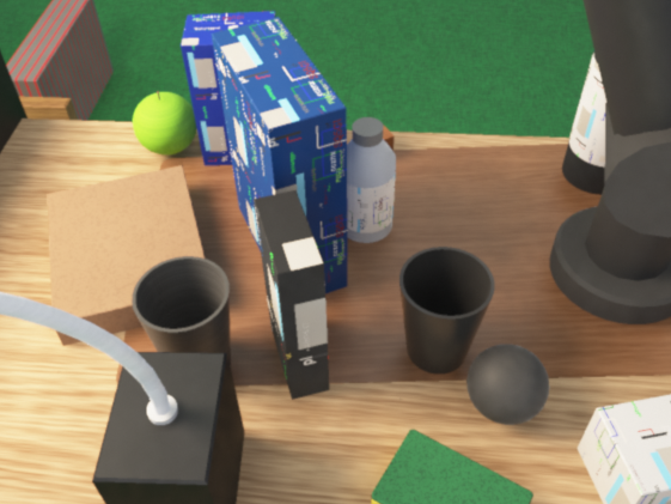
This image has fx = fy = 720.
The surface at x=141, y=192: how much farther than the surface at x=251, y=127 in centimetres? Answer: About 17.2 centimetres.
Kindly provide the distance between the bottle at pixel x=370, y=182 and the surface at x=597, y=188. I need it in centimetres. Answer: About 27.5 centimetres.
Looking at this photo, what's the depth of the bottle at pixel x=370, y=182 in centimetres? Answer: About 70.4 centimetres.
What's the distance from my viewpoint to the box at pixel x=116, y=243 in centimetres? Answer: About 72.3 centimetres.
Give the depth of the cup at pixel x=184, y=305 relative to the camera. I need it in centimetres. Answer: About 64.7 centimetres.
What depth would a depth sensor at the camera report for the surface at x=439, y=257 in centimetres? Answer: About 63.2 centimetres.
Who's farther from the camera here, the surface at x=597, y=188 or the surface at x=166, y=319? Answer: The surface at x=597, y=188.
What's the depth of the surface at x=668, y=280 in this frame in centimetres? Answer: About 68.1 centimetres.
